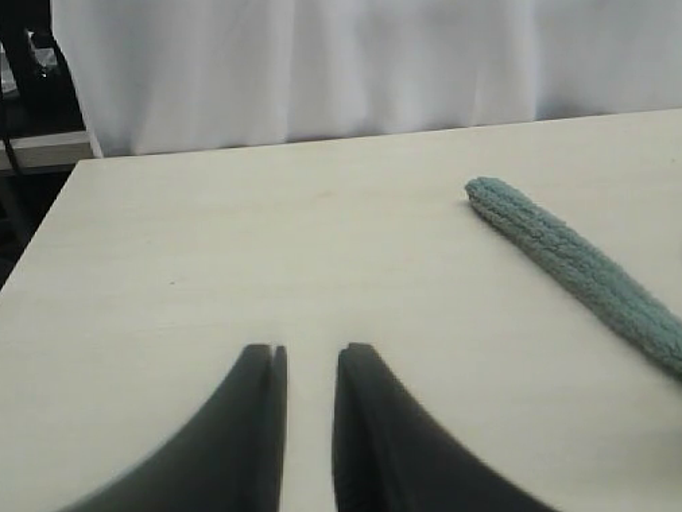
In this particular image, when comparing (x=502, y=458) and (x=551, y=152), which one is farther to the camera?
(x=551, y=152)

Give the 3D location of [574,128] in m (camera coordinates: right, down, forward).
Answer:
(0.230, -0.126, 0.667)

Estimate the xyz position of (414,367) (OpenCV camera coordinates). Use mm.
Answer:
(43, 66, 395)

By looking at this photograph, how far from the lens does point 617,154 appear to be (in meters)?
0.613

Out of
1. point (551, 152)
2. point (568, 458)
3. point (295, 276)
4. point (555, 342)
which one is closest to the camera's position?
point (568, 458)

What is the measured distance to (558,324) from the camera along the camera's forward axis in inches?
16.55

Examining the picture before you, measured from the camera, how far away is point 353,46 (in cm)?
63.0

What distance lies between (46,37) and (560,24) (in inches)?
21.27

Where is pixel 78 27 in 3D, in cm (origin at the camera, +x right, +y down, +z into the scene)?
(-24.6, -21.4, 61.4)

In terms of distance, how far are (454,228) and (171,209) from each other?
0.806 feet

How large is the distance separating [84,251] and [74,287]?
0.166ft

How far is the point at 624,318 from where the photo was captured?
0.403 meters

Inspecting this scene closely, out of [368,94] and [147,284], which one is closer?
[147,284]

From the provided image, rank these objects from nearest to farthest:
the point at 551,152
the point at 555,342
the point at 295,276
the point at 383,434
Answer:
the point at 383,434
the point at 555,342
the point at 295,276
the point at 551,152

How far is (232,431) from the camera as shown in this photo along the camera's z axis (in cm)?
8.4

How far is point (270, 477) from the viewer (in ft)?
0.325

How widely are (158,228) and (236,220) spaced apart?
0.215 ft

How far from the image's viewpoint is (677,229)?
19.75 inches

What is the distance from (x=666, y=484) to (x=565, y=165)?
1.124 ft

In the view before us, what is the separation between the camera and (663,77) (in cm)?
69.0

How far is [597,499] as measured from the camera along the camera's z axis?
1.036 ft

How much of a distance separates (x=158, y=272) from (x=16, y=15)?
405 mm

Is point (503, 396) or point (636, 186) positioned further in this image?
point (636, 186)
